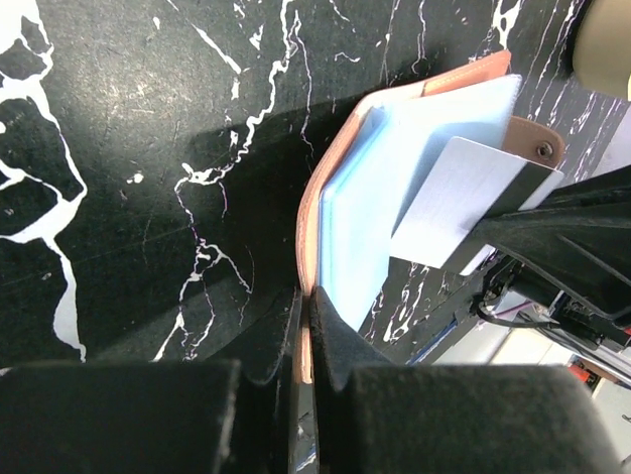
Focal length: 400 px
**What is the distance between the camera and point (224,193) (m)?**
0.131 metres.

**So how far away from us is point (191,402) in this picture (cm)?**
3.2 centimetres.

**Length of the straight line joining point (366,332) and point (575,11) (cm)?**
25.7 centimetres.

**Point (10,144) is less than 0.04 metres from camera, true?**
No.

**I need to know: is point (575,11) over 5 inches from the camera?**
Yes.

